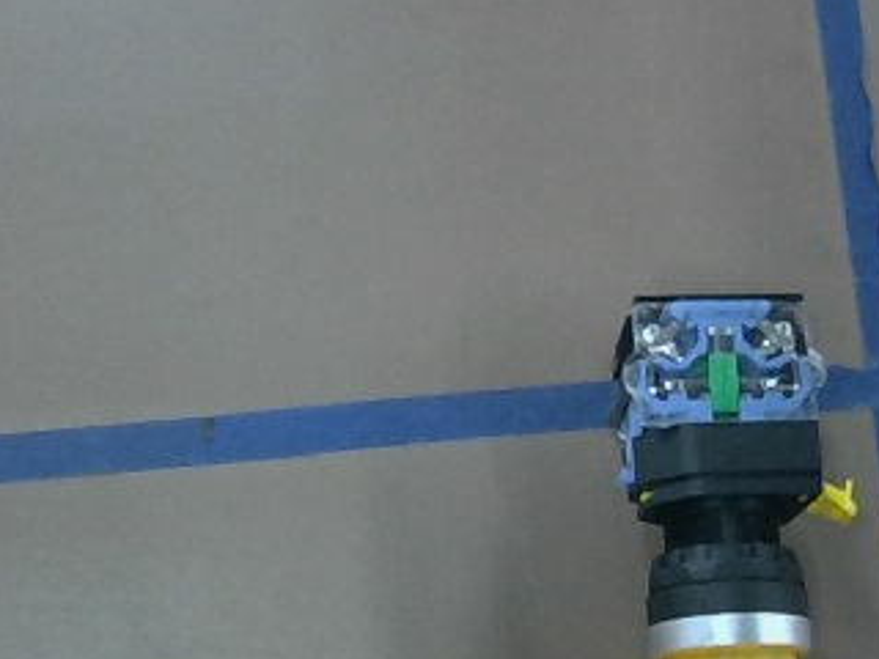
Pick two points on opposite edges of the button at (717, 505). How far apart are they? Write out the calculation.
Real span ≈ 4.0 cm
Edge pixels: (636, 509), (855, 499)
Span in pixels = √((855 - 636)² + (509 - 499)²) = 219 px
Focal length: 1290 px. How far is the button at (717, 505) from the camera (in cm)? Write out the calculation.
Distance = focal length · real span / span in pixels = 1290 · 4.0 / 219 = 23.6 cm
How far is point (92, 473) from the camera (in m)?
0.250
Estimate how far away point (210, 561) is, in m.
0.248
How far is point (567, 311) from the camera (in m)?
0.261
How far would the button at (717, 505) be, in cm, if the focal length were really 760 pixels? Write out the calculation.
Distance = focal length · real span / span in pixels = 760 · 4.0 / 219 = 13.9 cm
